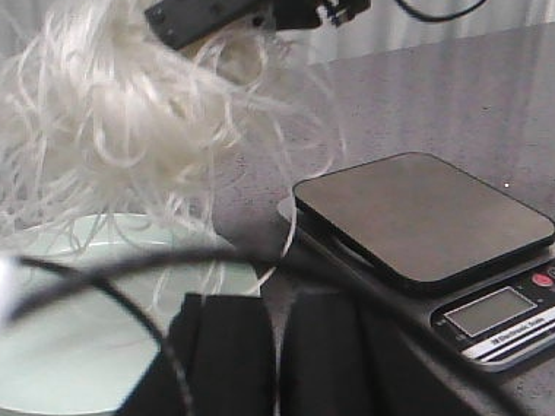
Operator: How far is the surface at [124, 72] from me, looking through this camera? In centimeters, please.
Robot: 31.2 cm
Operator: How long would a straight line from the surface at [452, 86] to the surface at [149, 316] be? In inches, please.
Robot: 21.0 in
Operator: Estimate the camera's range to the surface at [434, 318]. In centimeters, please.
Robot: 40.4 cm
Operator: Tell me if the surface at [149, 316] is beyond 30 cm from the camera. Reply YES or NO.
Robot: YES
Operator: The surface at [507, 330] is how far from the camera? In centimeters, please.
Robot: 39.9 cm
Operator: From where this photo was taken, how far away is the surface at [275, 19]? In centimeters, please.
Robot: 33.5 cm
